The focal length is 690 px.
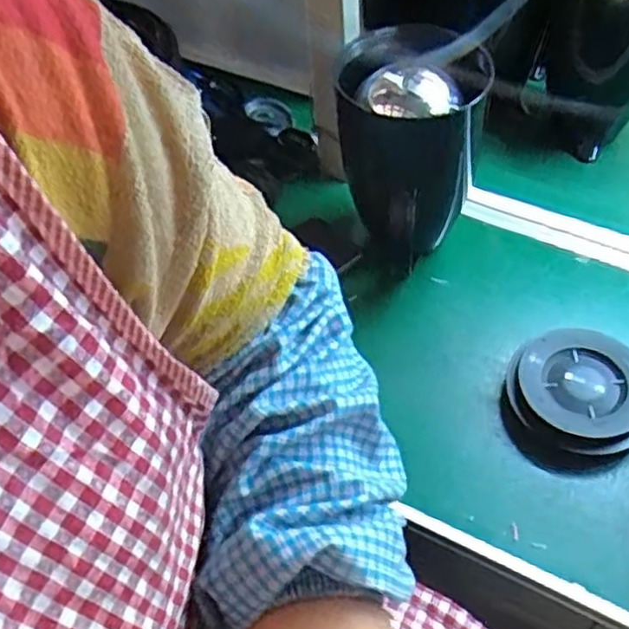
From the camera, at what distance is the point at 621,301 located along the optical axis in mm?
638

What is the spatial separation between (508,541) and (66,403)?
0.37m

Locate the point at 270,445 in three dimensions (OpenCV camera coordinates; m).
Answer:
(-0.019, 0.060, 0.316)

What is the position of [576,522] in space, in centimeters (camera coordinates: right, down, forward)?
(19.6, 15.6, 49.9)

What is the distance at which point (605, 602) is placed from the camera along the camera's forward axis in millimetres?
461

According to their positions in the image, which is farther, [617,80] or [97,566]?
[617,80]

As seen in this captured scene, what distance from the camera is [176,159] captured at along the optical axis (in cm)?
28.5

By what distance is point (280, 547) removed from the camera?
0.927 feet

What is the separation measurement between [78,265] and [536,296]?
52.1 cm

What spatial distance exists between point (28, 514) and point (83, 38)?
0.15 metres

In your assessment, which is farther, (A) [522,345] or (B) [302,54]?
(B) [302,54]

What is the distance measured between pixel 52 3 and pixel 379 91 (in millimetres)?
393

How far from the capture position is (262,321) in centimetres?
34.1

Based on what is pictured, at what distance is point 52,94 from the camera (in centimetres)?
23.3

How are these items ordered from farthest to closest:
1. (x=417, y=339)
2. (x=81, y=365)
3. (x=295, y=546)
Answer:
(x=417, y=339), (x=295, y=546), (x=81, y=365)

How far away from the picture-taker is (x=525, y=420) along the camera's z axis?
0.54 metres

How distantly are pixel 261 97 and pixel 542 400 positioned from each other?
47.9 centimetres

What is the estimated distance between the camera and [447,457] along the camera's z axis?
54.5 centimetres

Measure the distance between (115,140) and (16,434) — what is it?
10.4 cm

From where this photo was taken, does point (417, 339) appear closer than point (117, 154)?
No

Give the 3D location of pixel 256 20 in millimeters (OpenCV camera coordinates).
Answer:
(-59, -308, 750)

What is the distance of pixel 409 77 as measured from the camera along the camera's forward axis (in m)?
0.58

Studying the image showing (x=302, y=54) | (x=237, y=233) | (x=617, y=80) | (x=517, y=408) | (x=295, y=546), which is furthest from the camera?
(x=617, y=80)
